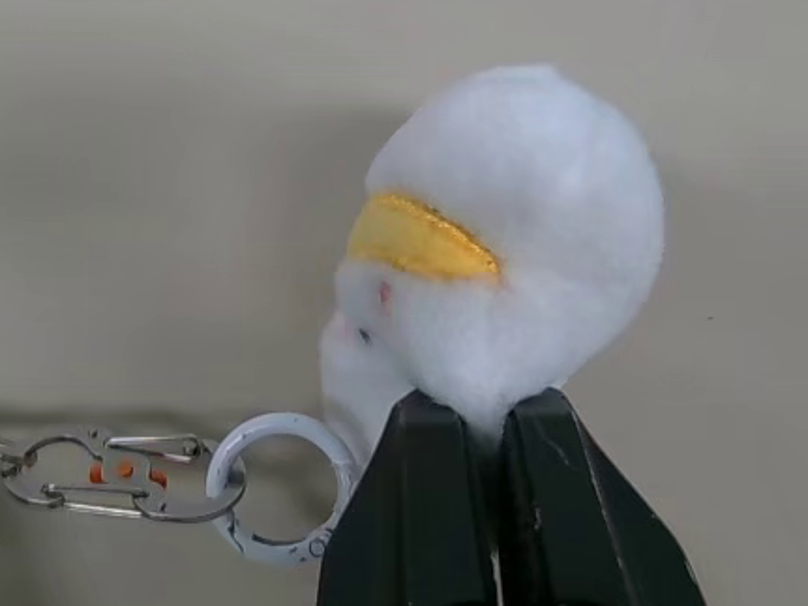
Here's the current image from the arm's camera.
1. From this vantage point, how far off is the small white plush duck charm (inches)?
3.2 inches
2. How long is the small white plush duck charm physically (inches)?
2.1 inches
